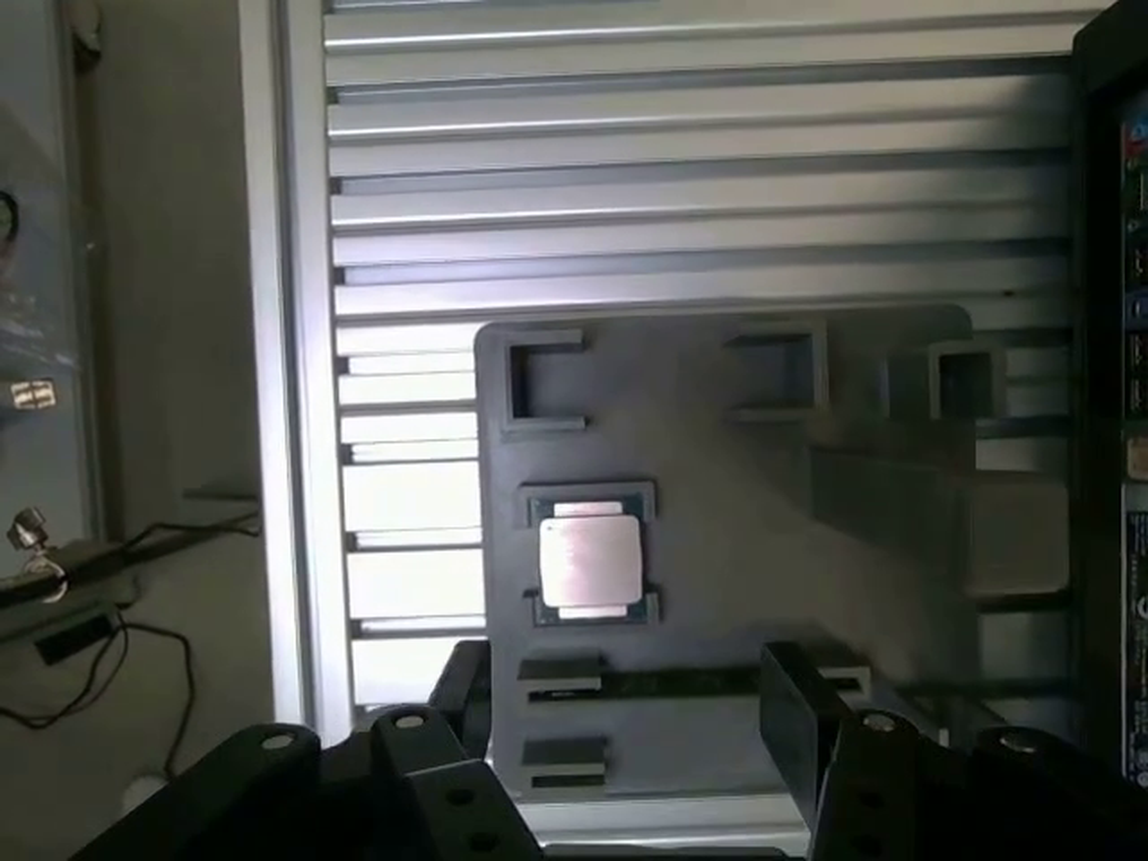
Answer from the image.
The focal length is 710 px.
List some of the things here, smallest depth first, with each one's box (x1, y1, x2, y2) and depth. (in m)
- silver CPU chip: [540, 515, 642, 617], 0.290 m
- black computer case: [1071, 0, 1148, 786], 0.291 m
- gray plastic tray: [475, 307, 1058, 798], 0.305 m

